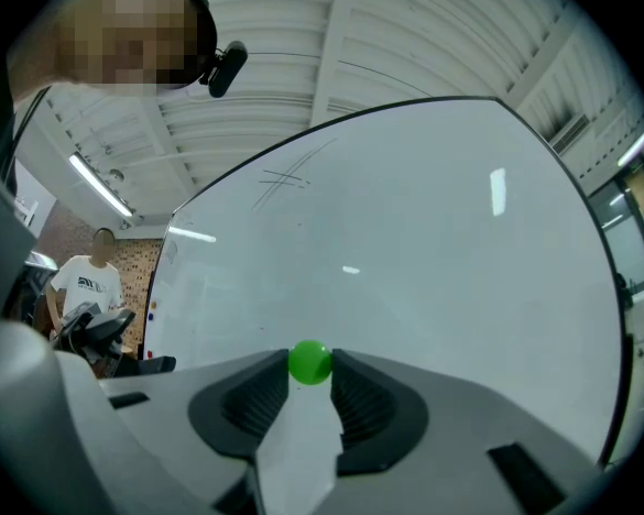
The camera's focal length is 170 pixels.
> the spot at <249, 294> or the spot at <328, 298> nearer to camera
(a) the spot at <249, 294>
(b) the spot at <328, 298>
b
> From the camera's point of view, is the spot at <170, 250> more than 7.9 inches away?
(a) No
(b) Yes
b
> How far away does the spot at <213, 289> sit from the point where this was shot?
(a) 23 inches
(b) 11 inches
b
> Tell me the distance from the viewpoint to the spot at <215, 247>.
(a) 9 inches
(b) 13 inches
b
> Distance of the spot at <296, 187> from the lens?
(a) 7 inches
(b) 19 inches
(c) 4 inches
(d) 11 inches
d
> If I'm looking through this camera, how far away is the spot at <240, 177>?
(a) 32 inches
(b) 16 inches
b
